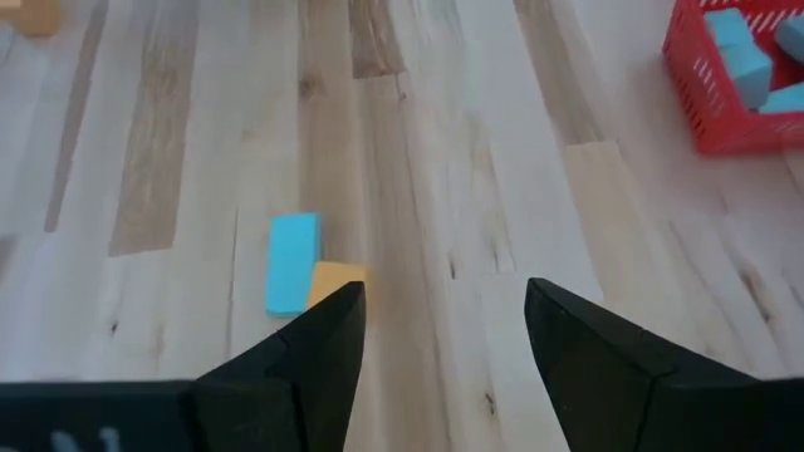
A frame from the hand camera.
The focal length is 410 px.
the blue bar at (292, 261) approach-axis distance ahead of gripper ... 4.7 inches
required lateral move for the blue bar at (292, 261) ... left
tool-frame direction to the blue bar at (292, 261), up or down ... down
